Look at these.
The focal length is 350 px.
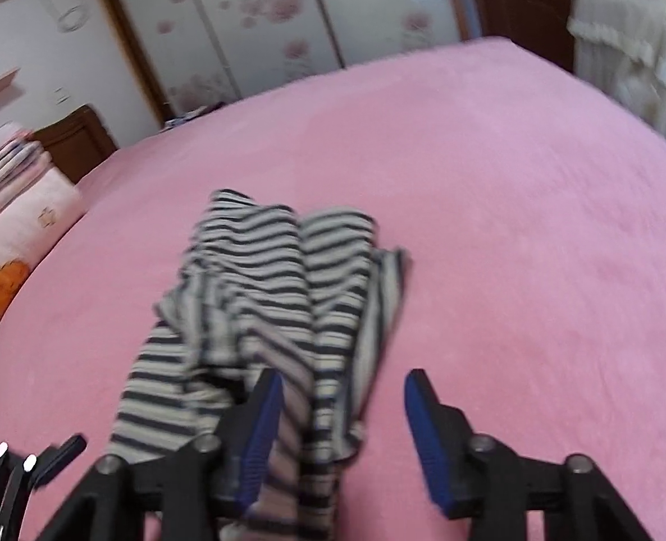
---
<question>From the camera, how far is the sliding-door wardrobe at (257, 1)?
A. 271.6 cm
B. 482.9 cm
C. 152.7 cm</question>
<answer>C.</answer>
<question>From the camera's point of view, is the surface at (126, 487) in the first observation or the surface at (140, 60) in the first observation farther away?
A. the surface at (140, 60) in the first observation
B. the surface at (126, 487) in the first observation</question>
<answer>A.</answer>
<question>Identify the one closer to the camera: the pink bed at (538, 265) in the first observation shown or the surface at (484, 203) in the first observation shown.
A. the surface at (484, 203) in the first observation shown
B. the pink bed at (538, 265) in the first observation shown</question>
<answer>B.</answer>
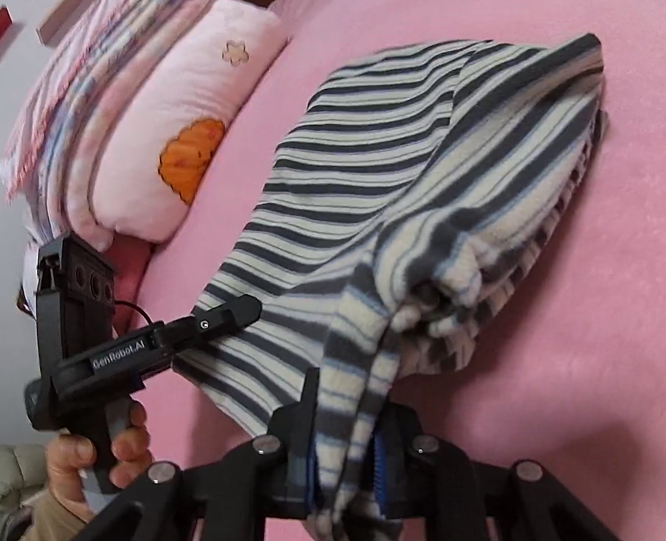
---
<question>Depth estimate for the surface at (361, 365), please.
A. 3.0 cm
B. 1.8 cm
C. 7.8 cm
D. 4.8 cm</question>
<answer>C.</answer>
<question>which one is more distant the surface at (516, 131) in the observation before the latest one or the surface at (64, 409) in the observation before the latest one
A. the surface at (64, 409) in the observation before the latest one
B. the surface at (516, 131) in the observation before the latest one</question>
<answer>B.</answer>
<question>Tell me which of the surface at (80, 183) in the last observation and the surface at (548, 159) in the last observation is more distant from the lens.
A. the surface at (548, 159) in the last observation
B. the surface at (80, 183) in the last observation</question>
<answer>B.</answer>
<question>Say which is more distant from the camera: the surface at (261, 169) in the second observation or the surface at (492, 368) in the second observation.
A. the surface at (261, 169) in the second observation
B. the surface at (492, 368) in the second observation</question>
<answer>A.</answer>
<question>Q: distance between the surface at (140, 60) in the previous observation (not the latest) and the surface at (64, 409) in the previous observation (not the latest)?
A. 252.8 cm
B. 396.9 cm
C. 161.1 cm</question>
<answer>A.</answer>
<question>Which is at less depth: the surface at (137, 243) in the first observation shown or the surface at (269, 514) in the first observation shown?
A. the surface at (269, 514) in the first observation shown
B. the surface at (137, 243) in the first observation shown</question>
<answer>A.</answer>
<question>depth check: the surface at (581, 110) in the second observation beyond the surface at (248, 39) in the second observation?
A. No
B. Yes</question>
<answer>A.</answer>
